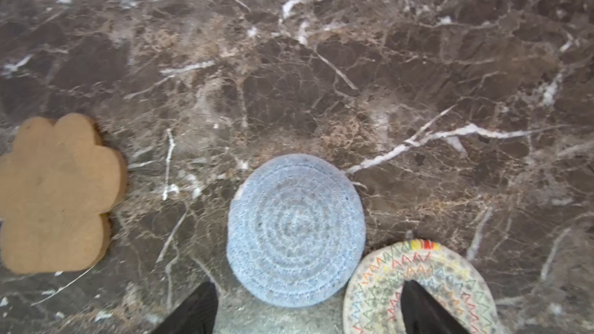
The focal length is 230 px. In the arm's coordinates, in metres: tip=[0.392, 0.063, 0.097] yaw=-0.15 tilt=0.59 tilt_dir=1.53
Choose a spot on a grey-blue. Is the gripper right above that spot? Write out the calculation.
Grey-blue: pixel (296, 230)
Going straight down, the gripper lands at: (312, 248)
Error right in the image ≈ -0.012 m
Error up in the image ≈ 0.012 m
Image right, in the arm's axes = (cos(yaw), sin(yaw)) = (cos(-0.15), sin(-0.15)) = (0.989, -0.149)
Image up, in the arm's axes = (-sin(yaw), cos(yaw)) = (0.149, 0.989)
Move = error right × image right + error up × image up = -0.012 × (0.989, -0.149) + 0.012 × (0.149, 0.989) = (-0.010, 0.014) m
Goal = tip + move = (0.392, 0.063) + (-0.010, 0.014) = (0.382, 0.077) m
Length of the move = √((-0.010)² + 0.014²) = 0.017 m
Lined up (within 0.02 m)? 0.017 < 0.02, so yes
